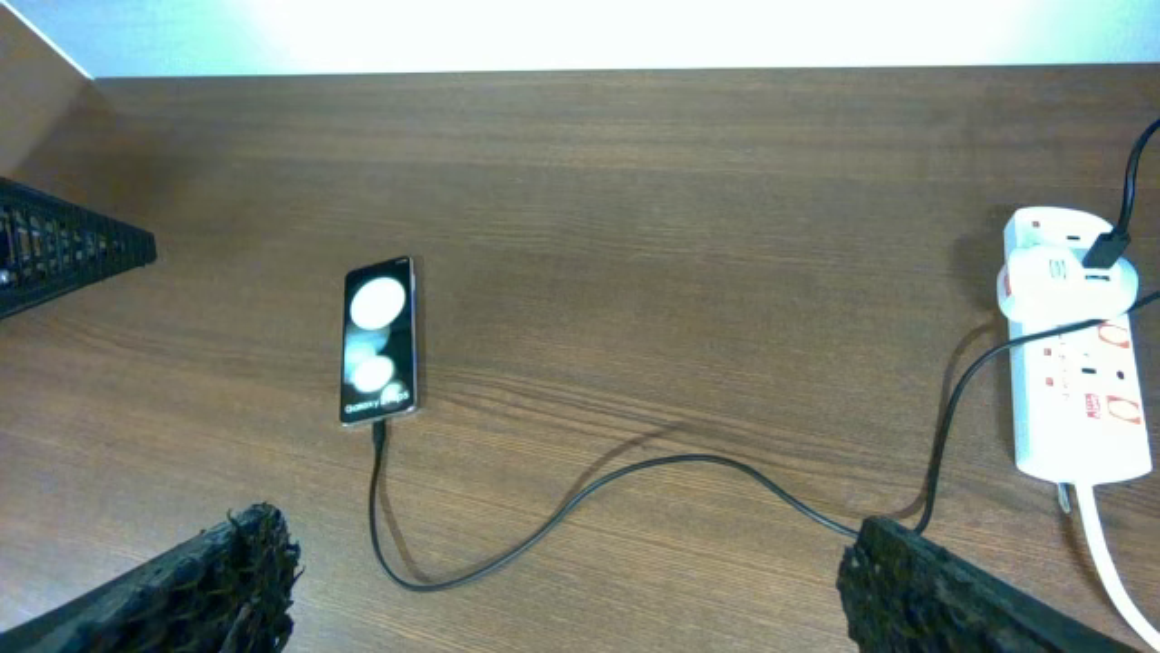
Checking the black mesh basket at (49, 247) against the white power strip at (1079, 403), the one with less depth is the black mesh basket.
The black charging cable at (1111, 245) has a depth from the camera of 366 mm.
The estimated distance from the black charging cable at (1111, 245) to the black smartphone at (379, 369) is 542 mm.
